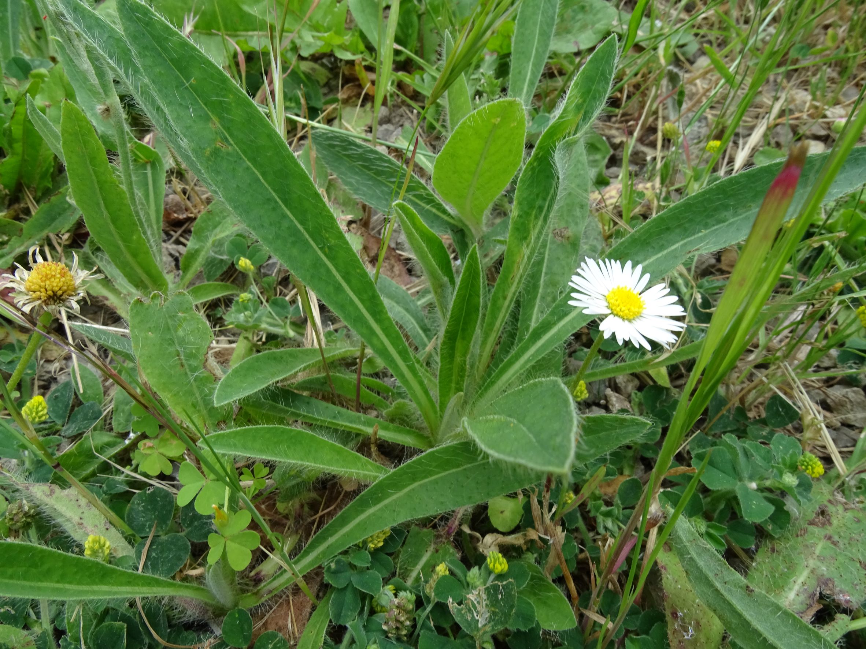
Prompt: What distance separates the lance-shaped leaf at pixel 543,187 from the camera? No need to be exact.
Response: 15 centimeters

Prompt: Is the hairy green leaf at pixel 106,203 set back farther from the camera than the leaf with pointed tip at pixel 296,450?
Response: yep

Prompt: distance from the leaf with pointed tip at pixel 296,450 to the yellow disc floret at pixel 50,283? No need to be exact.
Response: 7 centimeters

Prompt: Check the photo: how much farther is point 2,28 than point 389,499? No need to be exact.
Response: 8 centimeters

